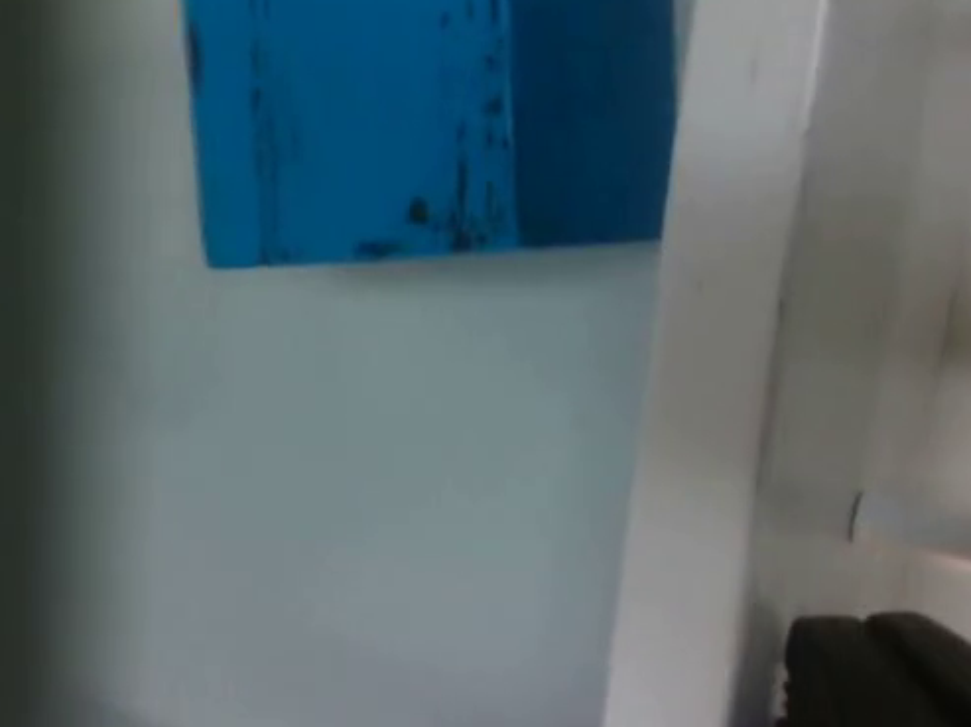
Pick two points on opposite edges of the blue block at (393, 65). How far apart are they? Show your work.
Real size: about 7.1 cm
Edges: (190, 74), (674, 54)
Apparent size = sqrt((674 - 190)^2 + (74 - 54)^2) = 484 px
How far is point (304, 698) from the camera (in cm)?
23.7
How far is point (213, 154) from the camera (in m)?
0.17
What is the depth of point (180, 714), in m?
0.26
